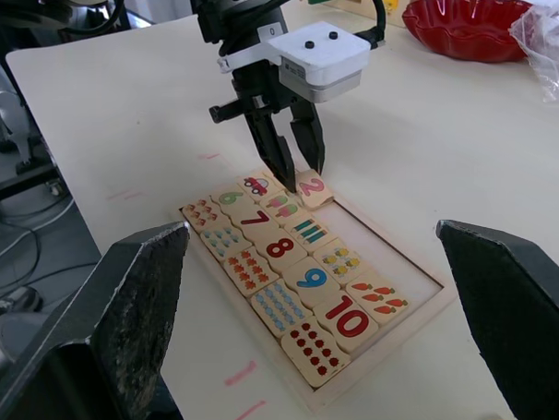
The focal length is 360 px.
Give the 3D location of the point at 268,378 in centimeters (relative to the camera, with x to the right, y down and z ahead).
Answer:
(-0.6, 9.6, 20.5)

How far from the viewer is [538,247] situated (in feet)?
0.237

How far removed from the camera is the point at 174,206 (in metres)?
0.316

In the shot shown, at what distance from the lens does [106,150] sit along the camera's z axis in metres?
0.389

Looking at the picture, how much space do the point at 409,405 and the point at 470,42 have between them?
470 mm

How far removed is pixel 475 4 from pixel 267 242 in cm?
59.1

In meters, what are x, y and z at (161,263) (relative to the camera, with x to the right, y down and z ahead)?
(-0.027, 0.012, 0.082)

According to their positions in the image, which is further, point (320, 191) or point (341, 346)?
point (320, 191)

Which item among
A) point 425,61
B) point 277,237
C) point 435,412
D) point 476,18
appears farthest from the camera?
point 476,18

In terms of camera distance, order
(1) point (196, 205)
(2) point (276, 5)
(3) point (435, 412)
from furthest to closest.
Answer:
(1) point (196, 205)
(2) point (276, 5)
(3) point (435, 412)

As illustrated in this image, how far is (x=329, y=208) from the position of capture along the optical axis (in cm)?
30.3

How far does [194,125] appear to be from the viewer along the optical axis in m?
0.416

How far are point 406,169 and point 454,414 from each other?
0.212 metres

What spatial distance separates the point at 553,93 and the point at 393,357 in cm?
40.2

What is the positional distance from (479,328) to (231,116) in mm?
232

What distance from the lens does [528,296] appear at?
6.6 centimetres

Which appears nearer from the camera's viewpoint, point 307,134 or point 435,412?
point 435,412

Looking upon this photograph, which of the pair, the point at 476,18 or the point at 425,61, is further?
the point at 476,18

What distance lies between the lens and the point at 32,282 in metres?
1.165

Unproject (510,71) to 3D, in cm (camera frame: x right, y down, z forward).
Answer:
(31.2, -18.7, 47.7)

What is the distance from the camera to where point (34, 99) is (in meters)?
0.492

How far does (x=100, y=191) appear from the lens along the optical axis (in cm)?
33.7

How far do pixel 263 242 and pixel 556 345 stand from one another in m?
0.223
